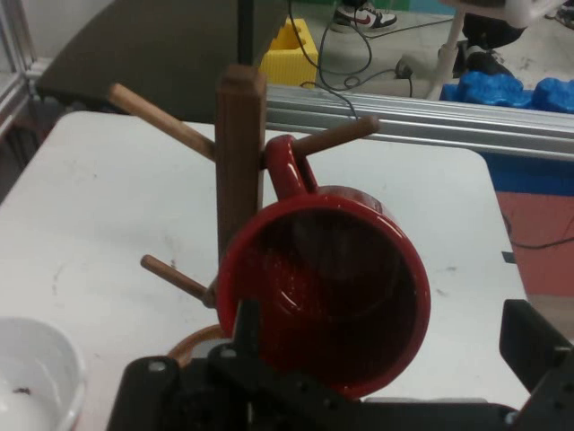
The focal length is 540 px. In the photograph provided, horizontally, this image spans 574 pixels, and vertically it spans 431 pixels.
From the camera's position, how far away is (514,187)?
108.4 cm

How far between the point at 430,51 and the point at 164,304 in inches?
81.06

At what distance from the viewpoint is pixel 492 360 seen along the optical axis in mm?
514

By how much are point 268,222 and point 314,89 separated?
755mm

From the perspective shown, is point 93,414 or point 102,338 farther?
point 102,338

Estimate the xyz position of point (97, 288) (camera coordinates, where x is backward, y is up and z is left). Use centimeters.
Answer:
(-55.7, -7.5, 19.4)

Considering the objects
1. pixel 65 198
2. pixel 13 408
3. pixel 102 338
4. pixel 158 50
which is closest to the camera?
pixel 13 408

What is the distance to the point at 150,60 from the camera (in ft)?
3.09

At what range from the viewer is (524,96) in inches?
40.28

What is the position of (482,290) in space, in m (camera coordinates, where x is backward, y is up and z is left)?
(-0.580, -0.080, -0.207)

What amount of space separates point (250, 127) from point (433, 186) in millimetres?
503

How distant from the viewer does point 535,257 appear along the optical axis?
4.077 ft

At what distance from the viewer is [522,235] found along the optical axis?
1.18 meters

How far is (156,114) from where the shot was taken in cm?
26.0

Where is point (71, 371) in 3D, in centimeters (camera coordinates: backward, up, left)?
(-42.7, -12.2, 16.9)

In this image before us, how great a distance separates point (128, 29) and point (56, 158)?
16.35 inches

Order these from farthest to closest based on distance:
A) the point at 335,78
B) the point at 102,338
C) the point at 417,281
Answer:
the point at 335,78 > the point at 102,338 > the point at 417,281

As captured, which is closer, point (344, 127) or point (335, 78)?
point (344, 127)

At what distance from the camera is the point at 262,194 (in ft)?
0.98

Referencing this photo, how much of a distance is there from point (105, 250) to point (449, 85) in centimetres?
78.3

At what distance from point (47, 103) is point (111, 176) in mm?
316

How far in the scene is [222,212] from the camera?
0.955 ft

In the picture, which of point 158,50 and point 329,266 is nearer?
point 329,266
